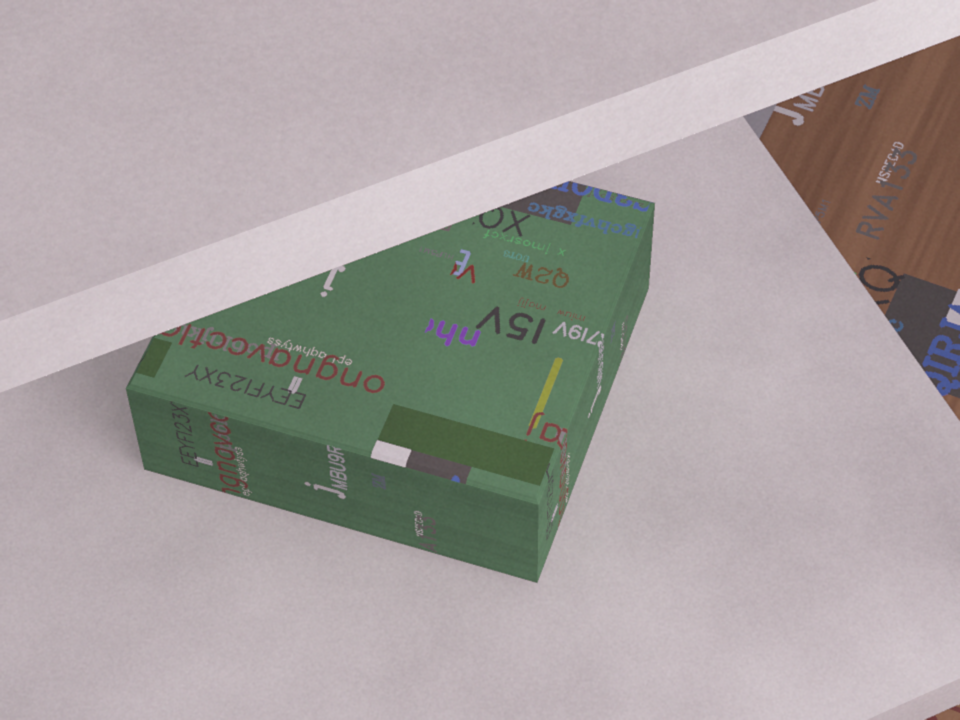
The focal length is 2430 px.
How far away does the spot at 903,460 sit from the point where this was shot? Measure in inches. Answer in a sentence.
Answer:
The photo places the spot at 903,460 at a depth of 18.6 in.
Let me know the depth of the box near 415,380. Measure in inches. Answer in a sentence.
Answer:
Along the camera's viewing axis, the box near 415,380 is 17.7 in out.
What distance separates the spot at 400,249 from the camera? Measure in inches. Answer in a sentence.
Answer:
The z-distance from the camera to the spot at 400,249 is 18.4 in.
